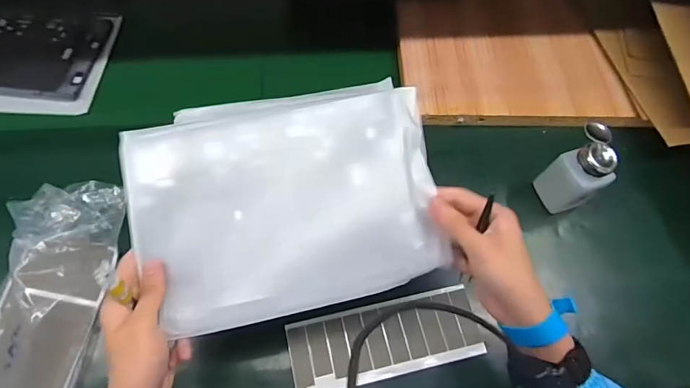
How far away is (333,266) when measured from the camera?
1.273ft

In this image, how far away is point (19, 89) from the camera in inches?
23.90

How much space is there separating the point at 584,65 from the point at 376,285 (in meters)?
0.503

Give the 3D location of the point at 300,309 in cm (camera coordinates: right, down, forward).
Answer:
(-4.1, 10.6, 38.1)

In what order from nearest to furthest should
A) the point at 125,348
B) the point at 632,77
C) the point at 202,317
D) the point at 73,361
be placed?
the point at 125,348 → the point at 202,317 → the point at 73,361 → the point at 632,77

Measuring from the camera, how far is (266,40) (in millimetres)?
774

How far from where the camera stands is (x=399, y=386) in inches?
17.89

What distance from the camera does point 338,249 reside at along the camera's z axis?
390 millimetres

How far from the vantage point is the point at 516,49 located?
2.101 ft

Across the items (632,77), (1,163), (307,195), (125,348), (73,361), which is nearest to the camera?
(125,348)

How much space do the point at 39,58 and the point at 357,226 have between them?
0.593 meters

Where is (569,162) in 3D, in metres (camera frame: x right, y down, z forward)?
(0.270, -0.038, 0.496)

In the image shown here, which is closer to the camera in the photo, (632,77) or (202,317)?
(202,317)

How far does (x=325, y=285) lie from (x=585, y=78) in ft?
1.698

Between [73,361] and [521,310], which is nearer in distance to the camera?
[521,310]

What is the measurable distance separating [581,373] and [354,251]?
8.45 inches

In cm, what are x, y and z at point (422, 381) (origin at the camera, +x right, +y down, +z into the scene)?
(8.6, 20.8, 45.9)

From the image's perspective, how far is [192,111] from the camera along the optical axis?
1.674 ft

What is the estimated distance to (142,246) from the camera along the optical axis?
360 millimetres

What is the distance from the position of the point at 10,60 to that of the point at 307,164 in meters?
0.567

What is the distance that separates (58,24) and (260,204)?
55.8 cm

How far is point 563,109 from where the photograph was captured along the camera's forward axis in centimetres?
59.9

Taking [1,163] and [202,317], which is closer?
[202,317]
